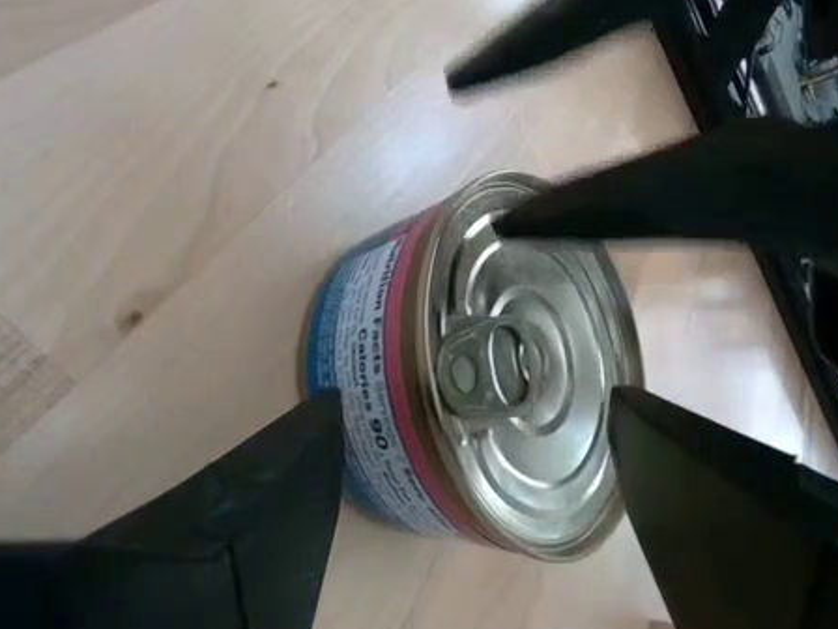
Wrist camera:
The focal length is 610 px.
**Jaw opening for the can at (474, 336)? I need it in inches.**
3.4

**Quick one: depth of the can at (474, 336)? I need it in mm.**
121

